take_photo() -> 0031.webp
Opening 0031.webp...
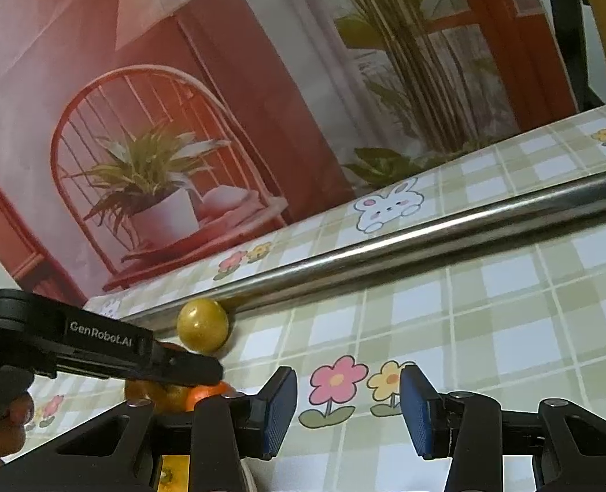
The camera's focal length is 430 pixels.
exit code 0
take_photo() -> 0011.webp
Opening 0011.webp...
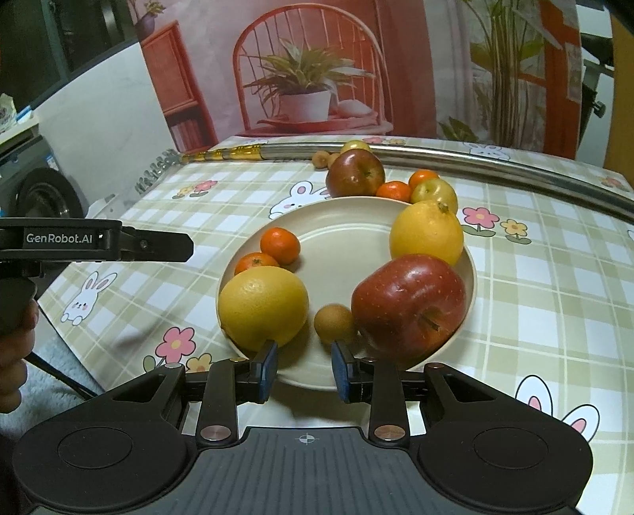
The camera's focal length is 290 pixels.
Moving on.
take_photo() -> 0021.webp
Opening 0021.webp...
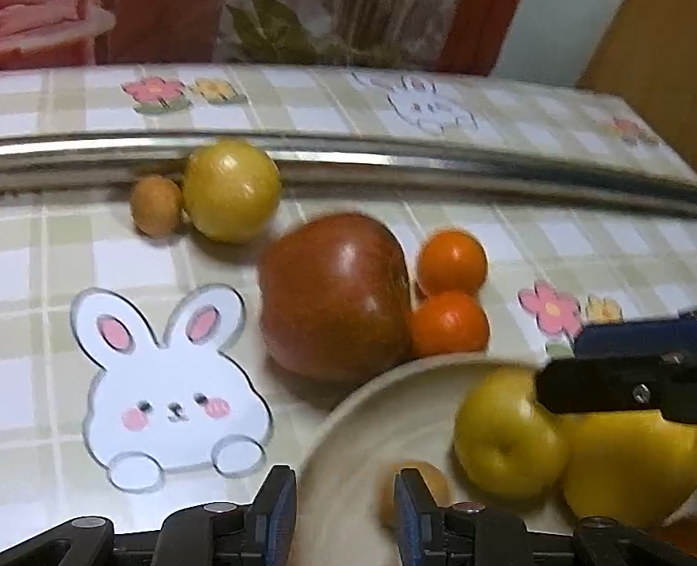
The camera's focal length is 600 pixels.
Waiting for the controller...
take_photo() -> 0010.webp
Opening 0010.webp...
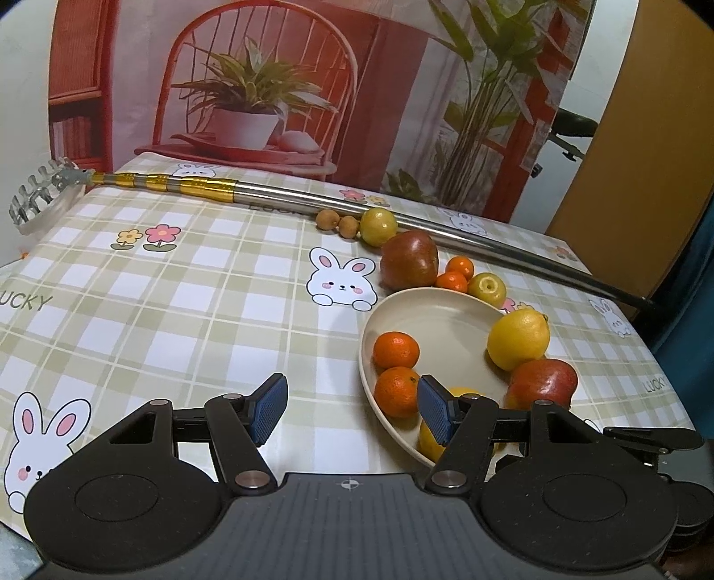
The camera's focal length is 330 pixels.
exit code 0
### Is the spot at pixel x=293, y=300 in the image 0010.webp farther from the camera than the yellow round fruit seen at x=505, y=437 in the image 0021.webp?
Yep

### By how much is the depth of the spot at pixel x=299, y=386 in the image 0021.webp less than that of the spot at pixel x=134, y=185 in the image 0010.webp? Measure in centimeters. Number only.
14.5

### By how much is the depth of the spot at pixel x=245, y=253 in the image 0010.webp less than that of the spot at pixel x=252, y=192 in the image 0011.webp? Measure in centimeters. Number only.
7.4

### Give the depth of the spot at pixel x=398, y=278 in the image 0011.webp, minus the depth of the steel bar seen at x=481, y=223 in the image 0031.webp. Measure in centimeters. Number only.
-12.9

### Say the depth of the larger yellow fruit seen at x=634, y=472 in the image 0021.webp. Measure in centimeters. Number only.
18.9

